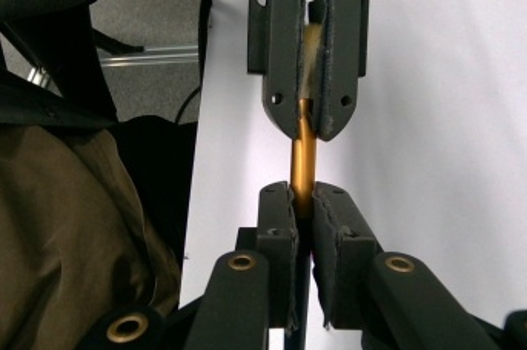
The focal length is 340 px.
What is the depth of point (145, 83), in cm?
115.9
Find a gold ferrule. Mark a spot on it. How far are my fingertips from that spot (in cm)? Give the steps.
Where the fingertips would meet: at (293, 203), depth ≈ 11.2 cm
Gold ferrule: at (304, 145), depth ≈ 8.7 cm
Forward = object depth − fingertip depth = 8.7 − 11.2 = -2.5 cm
Right of the fingertips ≈ 0.1 cm
Down from the fingertips ≈ -1.7 cm
Distance = √(forward² + right² + down²) = √((-2.5)² + 0.1² + (-1.7)²) = 3.0 cm
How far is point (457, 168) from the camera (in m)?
0.211
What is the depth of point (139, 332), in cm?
5.2
